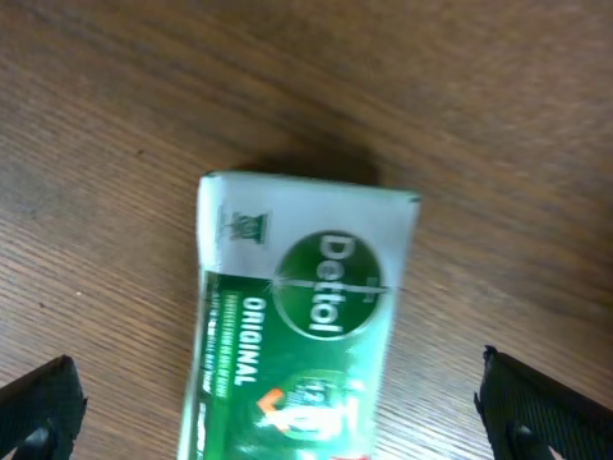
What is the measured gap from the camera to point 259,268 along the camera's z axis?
0.341ft

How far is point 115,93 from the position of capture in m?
0.123

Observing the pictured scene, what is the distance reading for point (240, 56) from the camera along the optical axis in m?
0.126

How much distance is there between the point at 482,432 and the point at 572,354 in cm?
4.3

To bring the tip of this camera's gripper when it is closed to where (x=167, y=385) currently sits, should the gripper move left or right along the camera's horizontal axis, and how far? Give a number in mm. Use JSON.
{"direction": "left", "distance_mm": 41}

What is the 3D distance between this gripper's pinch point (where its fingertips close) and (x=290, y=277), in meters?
0.024

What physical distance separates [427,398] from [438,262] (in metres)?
0.049

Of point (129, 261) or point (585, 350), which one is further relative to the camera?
point (585, 350)

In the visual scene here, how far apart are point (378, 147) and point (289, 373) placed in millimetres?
74

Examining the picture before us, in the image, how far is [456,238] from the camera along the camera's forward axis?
0.141 meters

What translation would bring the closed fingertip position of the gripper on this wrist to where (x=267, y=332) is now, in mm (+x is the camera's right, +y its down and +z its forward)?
(-4, -8, 10)

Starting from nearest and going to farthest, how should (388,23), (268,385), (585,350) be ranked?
(268,385) → (388,23) → (585,350)

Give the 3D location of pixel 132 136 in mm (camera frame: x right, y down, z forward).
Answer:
(-54, -29, 125)

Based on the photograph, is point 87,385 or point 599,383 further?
point 599,383

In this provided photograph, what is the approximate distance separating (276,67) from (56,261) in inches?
3.64

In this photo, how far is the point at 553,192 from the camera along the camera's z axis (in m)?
0.143

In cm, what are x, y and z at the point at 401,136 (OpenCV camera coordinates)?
(3.0, -3.0, 13.5)

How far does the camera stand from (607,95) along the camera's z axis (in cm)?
14.1

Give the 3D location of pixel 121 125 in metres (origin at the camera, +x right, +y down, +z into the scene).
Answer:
(-0.057, -0.032, 0.125)

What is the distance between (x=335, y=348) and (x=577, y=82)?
0.117 m

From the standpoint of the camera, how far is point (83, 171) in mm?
125

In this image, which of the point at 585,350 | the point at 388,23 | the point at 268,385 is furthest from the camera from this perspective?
the point at 585,350

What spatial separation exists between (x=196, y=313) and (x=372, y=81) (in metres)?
0.094

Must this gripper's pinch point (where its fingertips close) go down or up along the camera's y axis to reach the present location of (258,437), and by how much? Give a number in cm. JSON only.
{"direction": "down", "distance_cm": 2.1}

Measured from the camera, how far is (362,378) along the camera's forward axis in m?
0.110

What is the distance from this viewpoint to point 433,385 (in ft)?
0.483

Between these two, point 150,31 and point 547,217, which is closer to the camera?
point 150,31
